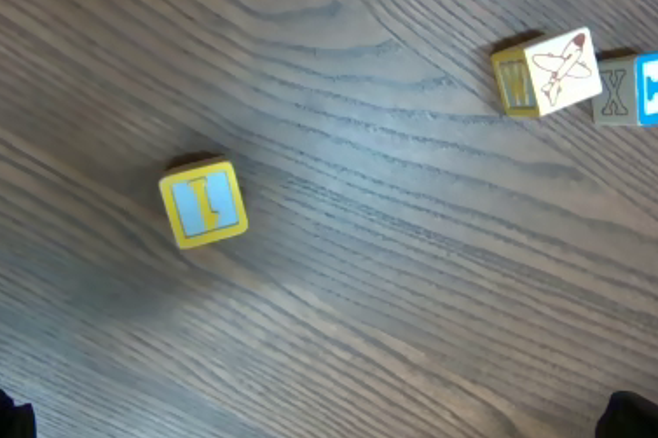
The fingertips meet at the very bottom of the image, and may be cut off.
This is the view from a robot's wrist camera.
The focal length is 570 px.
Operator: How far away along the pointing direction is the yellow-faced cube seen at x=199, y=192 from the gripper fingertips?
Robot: 0.135 m
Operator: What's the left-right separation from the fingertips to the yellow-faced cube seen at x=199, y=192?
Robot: left 0.037 m
